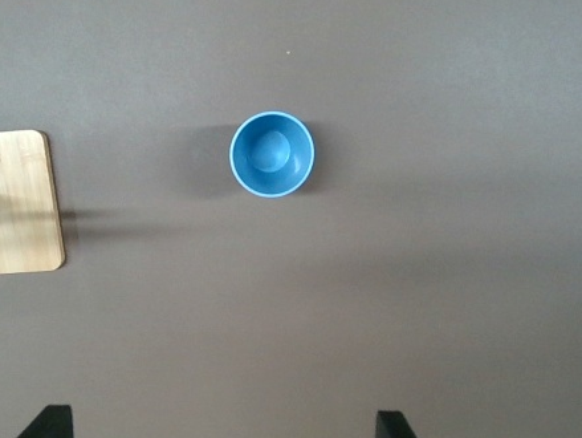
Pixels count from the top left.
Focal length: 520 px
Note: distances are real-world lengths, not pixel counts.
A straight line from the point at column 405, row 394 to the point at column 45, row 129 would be 53.5cm long.
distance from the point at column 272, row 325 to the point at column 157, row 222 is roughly 18.5cm
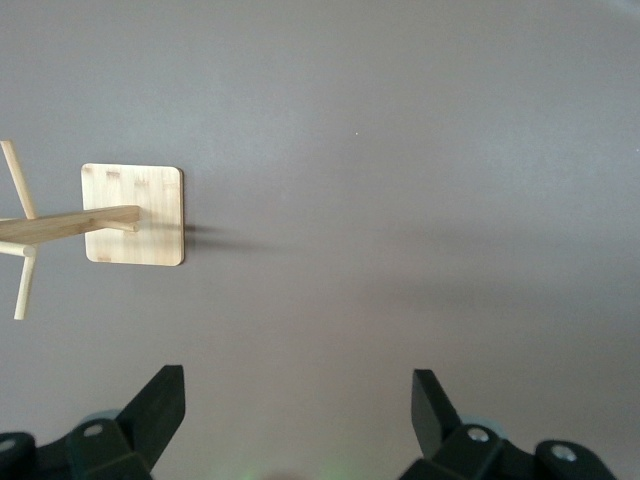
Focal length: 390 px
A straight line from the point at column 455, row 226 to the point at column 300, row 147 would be 27.7cm long.
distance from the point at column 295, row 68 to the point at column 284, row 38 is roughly 4.6cm
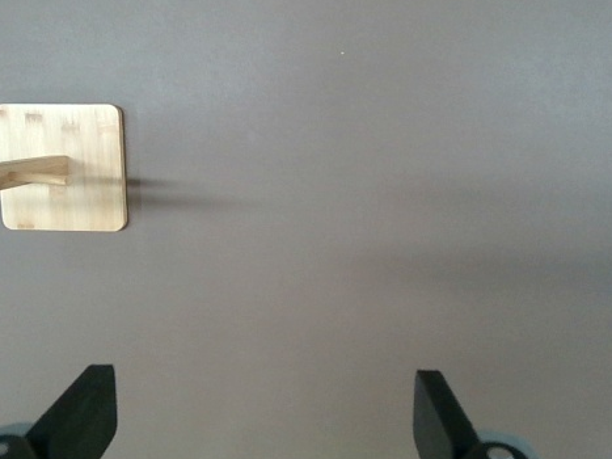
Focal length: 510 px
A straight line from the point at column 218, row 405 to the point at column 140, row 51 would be 47.8cm long.
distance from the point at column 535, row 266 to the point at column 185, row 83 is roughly 50.3cm
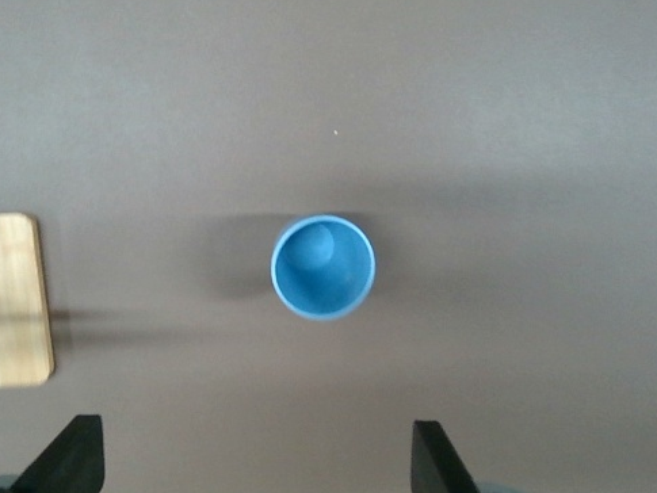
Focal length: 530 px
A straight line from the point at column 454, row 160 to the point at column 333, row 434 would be 29.8cm long.
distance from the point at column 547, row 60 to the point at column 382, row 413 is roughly 37.9cm
